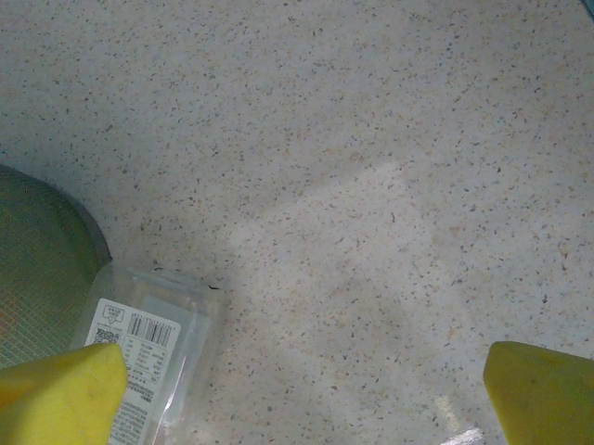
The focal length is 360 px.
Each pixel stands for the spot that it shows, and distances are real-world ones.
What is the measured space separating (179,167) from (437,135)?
209 mm

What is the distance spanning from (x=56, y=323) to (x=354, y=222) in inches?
8.45

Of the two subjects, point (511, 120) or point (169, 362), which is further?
point (511, 120)

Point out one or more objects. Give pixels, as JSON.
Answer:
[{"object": "clear pack", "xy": [153, 348]}]

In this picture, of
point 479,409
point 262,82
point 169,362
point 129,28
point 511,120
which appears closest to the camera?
point 169,362

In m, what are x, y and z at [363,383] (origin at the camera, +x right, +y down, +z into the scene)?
(0.047, 0.113, 0.260)

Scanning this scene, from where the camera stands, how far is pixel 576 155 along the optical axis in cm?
26.5

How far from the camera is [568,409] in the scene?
0.221 feet

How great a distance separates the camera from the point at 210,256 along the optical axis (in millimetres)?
288

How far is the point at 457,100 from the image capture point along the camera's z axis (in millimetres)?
282

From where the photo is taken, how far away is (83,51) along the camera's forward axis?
1.093 ft

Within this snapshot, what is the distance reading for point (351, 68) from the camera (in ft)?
0.975

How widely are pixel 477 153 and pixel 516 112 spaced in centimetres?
4.4

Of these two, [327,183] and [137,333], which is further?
[327,183]

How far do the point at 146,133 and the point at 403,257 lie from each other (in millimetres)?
237

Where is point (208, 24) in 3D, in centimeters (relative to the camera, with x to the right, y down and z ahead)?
(-8.0, -18.0, 32.1)

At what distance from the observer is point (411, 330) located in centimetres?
26.1

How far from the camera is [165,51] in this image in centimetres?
32.2
